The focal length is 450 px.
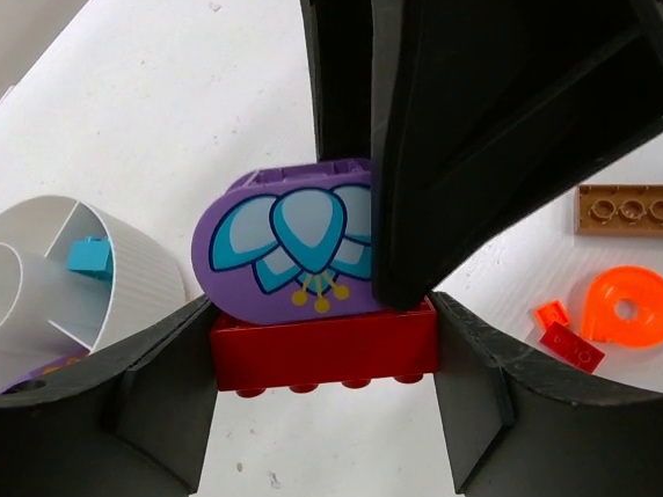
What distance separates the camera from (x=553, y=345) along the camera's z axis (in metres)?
0.262

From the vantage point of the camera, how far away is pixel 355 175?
0.368 ft

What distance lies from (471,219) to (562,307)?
0.669 feet

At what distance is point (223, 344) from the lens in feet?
0.413

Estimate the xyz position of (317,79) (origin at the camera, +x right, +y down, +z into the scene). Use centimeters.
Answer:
(-0.4, -4.8, 12.9)

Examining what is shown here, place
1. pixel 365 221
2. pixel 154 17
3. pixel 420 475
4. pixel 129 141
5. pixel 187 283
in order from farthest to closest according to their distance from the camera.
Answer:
pixel 154 17
pixel 129 141
pixel 187 283
pixel 420 475
pixel 365 221

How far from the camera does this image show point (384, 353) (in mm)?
126

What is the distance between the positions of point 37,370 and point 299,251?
0.251 meters

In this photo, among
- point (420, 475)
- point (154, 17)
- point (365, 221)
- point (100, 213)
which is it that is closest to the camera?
point (365, 221)

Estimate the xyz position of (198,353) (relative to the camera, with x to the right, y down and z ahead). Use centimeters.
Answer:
(-3.5, 2.8, 12.0)

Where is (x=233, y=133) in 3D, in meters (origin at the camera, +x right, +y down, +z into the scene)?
(-0.086, -0.101, 0.404)

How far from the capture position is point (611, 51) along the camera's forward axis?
79mm

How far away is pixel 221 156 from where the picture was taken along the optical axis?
1.310 feet

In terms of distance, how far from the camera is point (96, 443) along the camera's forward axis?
72 mm

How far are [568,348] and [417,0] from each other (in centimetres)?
24.2

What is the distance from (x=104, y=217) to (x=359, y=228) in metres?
0.240

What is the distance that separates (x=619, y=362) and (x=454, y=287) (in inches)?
4.13

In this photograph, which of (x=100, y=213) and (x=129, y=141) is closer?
(x=100, y=213)

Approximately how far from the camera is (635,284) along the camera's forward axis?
0.257m

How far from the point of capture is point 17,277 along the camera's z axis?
0.962 ft

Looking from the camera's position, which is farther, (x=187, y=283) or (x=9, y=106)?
(x=9, y=106)

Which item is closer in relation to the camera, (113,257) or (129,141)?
(113,257)

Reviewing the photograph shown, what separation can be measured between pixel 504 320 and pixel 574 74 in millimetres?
228
